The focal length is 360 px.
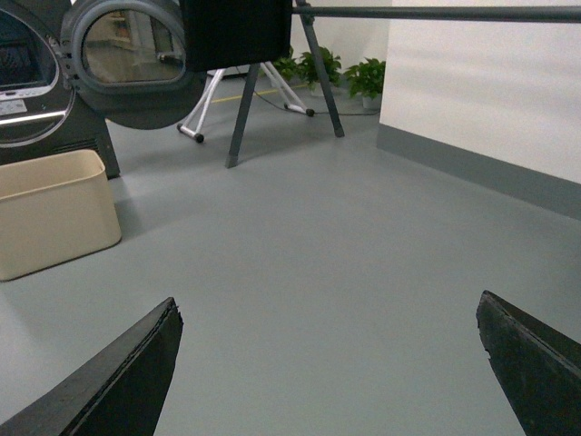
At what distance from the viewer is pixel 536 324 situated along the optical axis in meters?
0.081

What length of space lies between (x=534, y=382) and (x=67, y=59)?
1467 millimetres

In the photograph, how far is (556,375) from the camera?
73 millimetres

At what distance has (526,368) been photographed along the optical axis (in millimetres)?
81

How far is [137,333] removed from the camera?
8.3 cm

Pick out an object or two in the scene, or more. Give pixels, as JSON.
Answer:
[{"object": "white rolling stand", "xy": [195, 114]}]

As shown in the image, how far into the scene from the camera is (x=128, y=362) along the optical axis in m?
0.074

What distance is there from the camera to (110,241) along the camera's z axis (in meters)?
1.086

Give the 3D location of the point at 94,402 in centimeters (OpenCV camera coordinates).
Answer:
(-3.5, 3.2, 6.4)

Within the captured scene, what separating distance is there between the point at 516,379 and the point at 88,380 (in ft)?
0.307

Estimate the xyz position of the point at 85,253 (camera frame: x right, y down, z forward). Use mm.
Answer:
(-603, 92, 1055)

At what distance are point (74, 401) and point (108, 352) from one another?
1.2 cm

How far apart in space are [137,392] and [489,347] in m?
0.086

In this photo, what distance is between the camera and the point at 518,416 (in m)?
0.085

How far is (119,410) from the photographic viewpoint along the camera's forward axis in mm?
71
